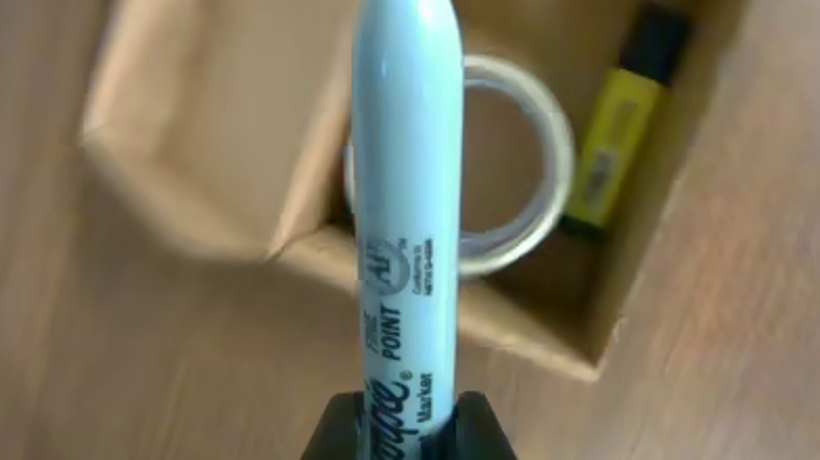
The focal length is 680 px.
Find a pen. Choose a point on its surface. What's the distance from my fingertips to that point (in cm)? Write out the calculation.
Where the fingertips would meet: at (413, 430), depth ≈ 9.5 cm
Pen: at (406, 49), depth ≈ 7.1 cm
Ahead = object depth − fingertip depth = 7.1 − 9.5 = -2.4 cm
Right of the fingertips ≈ 0.0 cm
Down from the fingertips ≈ -4.8 cm
Total distance = √(ahead² + right² + down²) = √((-2.4)² + 0.0² + (-4.8)²) = 5.4 cm
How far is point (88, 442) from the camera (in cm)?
40.5
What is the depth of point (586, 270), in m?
0.345
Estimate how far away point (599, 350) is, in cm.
26.3
